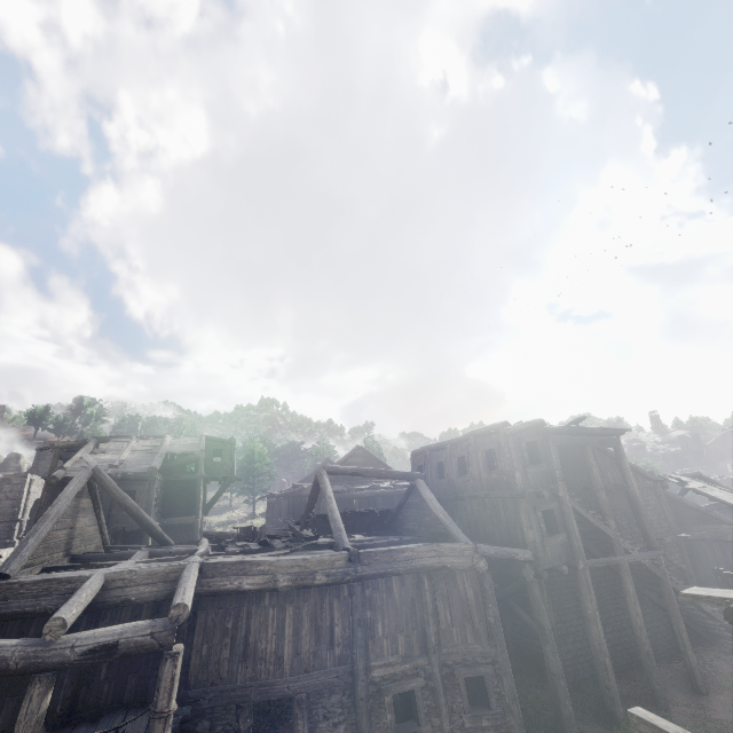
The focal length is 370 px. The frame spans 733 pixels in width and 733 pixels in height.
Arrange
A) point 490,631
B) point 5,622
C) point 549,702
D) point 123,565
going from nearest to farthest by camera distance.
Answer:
point 5,622 < point 123,565 < point 490,631 < point 549,702

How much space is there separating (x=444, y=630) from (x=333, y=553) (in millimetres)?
4352

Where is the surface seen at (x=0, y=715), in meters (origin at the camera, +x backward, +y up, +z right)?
(-8.20, -7.81, -8.19)

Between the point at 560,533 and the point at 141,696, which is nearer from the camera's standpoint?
the point at 141,696

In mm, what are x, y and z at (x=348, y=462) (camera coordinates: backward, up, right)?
(-31844, -8309, -1542)

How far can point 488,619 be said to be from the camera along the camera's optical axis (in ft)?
40.5

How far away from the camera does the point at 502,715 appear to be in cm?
1134

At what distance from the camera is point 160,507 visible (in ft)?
80.2

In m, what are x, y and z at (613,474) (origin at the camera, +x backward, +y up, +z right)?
(-20.27, -5.98, 13.65)

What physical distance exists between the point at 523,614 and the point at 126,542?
24.5 metres

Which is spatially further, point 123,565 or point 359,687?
point 123,565

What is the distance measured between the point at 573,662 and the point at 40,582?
19.3 metres

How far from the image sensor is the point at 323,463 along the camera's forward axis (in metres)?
40.2

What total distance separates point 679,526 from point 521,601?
44.0 feet

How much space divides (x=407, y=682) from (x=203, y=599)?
6449 mm

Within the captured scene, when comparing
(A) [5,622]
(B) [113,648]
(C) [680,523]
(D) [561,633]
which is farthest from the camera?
(C) [680,523]

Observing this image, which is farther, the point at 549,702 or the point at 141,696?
the point at 549,702

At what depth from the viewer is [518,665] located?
15.8m

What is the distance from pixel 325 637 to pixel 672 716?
44.2 feet

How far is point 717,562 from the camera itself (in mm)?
20703

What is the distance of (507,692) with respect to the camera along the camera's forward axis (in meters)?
11.6

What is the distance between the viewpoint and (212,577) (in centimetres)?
1035

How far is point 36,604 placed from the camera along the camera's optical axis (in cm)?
899
